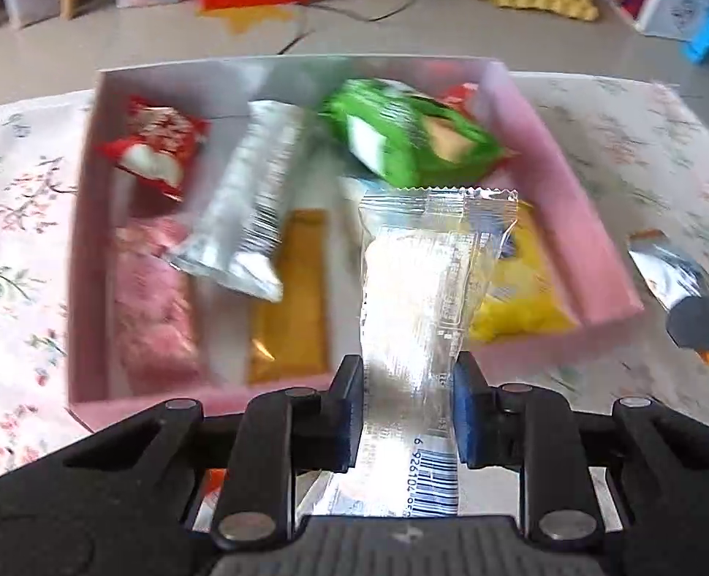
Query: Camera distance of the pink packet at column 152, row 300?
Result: 21.8 cm.
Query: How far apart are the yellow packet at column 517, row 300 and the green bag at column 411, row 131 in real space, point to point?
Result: 9.3 cm.
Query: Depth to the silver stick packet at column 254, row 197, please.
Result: 23.9 cm.
